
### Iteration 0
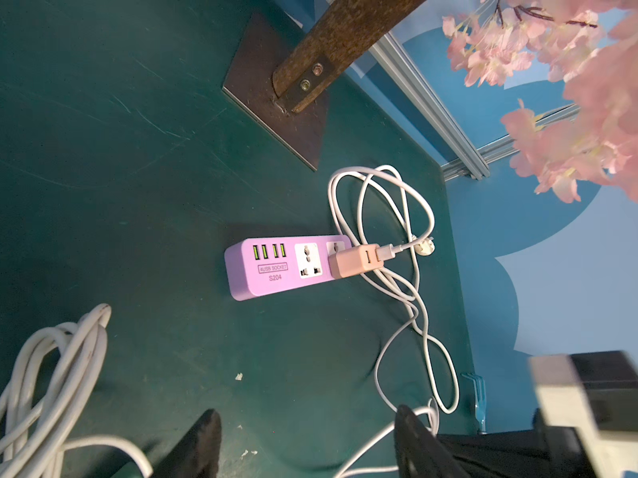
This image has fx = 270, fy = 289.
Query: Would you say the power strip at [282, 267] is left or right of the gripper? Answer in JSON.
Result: {"result": "left"}
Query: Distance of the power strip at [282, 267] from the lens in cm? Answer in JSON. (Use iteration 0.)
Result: {"result_cm": 25.0}

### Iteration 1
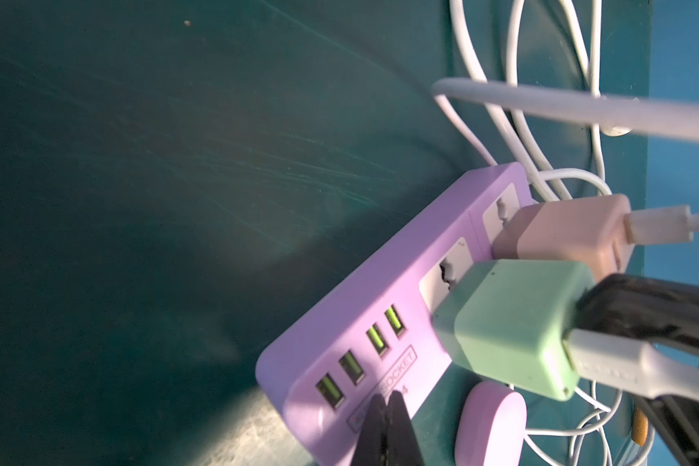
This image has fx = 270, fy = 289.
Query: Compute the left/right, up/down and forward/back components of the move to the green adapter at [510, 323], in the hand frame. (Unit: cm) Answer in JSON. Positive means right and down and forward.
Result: {"right_cm": 4.2, "down_cm": -2.2, "forward_cm": 1.0}

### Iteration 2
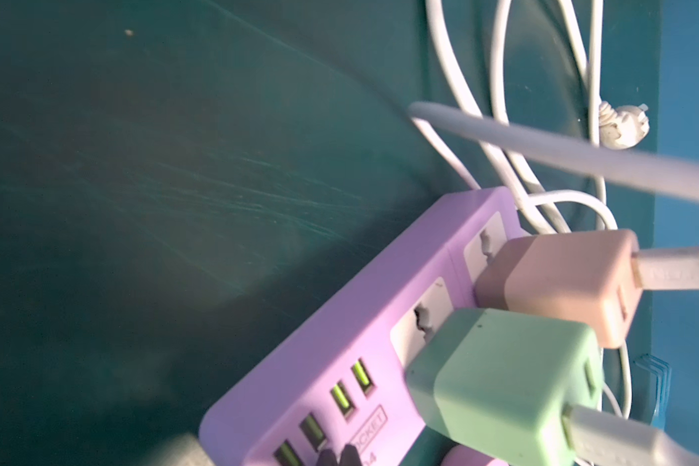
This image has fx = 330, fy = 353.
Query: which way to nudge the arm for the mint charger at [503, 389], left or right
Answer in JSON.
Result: {"result": "right"}
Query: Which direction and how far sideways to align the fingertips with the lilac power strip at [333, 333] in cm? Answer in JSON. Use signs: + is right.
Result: {"right_cm": -0.2}
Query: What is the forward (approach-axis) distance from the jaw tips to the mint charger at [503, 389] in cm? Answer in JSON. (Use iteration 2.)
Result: {"result_cm": 0.9}
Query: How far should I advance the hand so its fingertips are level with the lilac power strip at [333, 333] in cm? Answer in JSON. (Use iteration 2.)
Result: {"result_cm": 3.0}
